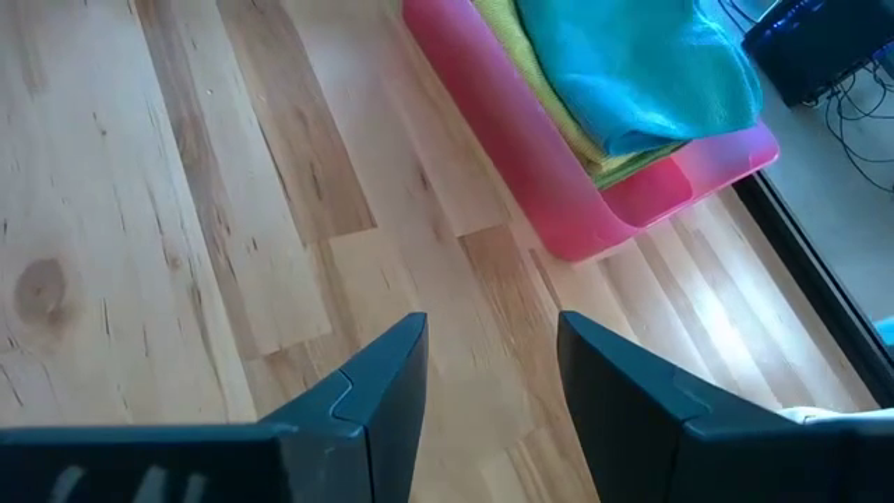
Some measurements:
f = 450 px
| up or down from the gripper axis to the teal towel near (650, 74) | up |
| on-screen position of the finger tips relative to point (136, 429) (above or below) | above |
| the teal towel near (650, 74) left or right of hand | right |
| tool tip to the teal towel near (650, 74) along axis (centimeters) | 23.3 |
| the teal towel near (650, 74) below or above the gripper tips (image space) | above |
